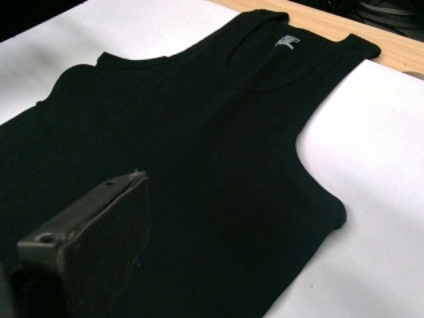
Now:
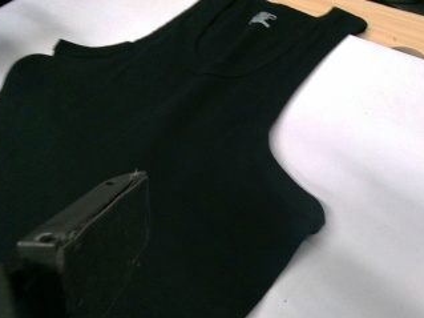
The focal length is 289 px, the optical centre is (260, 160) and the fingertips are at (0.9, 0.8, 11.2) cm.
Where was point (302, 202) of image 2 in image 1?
[326, 202]
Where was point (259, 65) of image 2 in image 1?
[286, 83]
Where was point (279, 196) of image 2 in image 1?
[306, 196]
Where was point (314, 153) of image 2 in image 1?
[335, 161]
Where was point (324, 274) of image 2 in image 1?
[346, 264]
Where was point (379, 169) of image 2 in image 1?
[393, 177]
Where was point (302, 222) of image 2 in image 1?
[326, 219]
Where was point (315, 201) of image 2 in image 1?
[338, 201]
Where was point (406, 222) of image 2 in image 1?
[417, 223]
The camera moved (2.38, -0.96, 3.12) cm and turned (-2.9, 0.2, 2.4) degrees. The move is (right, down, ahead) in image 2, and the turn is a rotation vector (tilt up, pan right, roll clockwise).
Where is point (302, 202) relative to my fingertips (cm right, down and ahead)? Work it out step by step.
Match in image 1: (326, 202)
Lens distortion: small
With the camera's turn undone = (326, 202) rotated by (2.9, -0.2, -2.4) degrees = (326, 184)
Disparity in x = 326 − 302 = 24 px
Pixels from centre = 326 − 260 = 66 px
Depth = (focal length × move right − pixels from centre × move ahead) ÷ disparity = (289 × 2.38 − 66 × 3.12) ÷ 24 = (687.82 − 205.92) ÷ 24 = 481.9 ÷ 24 = 20.1 cm
Right of the camera = (x − centre x) × depth ÷ focal length = (302 − 260) × 20.1 ÷ 289 = 2.9 cm
Down from the camera = (y − centre y) × depth ÷ focal length = (202 − 160) × 20.1 ÷ 289 = 2.9 cm
Offset = (right, down, depth) − fingertips = (2.9, 2.9, 20.1) − (0.9, 0.8, 11.2) = (2.0, 2.1, 8.9) cm
If I closed now, would that point be between the fingertips? no
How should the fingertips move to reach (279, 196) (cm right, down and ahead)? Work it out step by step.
Match in image 1: (306, 196)
Lens distortion: small
With the camera's turn undone = (306, 196) rotated by (2.9, -0.2, -2.4) degrees = (306, 179)
Disparity in x = 306 − 279 = 27 px
Pixels from centre = 306 − 260 = 46 px
Depth = (focal length × move right − pixels from centre × move ahead) ÷ disparity = (289 × 2.38 − 46 × 3.12) ÷ 27 = (687.82 − 143.52) ÷ 27 = 544.3 ÷ 27 = 20.2 cm
Right of the camera = (x − centre x) × depth ÷ focal length = (279 − 260) × 20.2 ÷ 289 = 1.3 cm
Down from the camera = (y − centre y) × depth ÷ focal length = (196 − 160) × 20.2 ÷ 289 = 2.5 cm
Offset = (right, down, depth) − fingertips = (1.3, 2.5, 20.2) − (0.9, 0.8, 11.2) = (0.4, 1.7, 9.0) cm
If I closed now, would that point be between the fingertips? no
